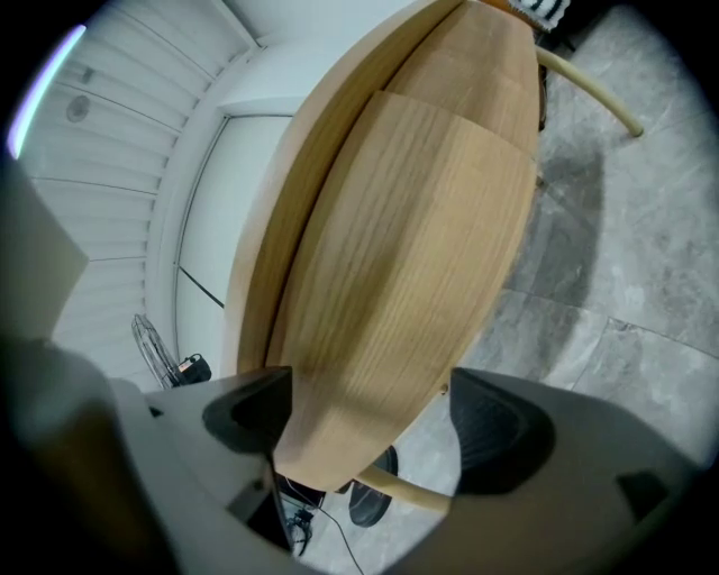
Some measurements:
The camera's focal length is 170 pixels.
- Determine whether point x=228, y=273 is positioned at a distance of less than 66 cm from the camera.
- Nope.
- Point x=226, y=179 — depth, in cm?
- 115.4 cm.
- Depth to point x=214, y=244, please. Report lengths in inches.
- 49.1 in.
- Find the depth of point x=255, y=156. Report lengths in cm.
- 108.7 cm.
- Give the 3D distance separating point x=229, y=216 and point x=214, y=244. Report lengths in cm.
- 31.9 cm.
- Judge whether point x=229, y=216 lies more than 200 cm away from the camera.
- Nope.
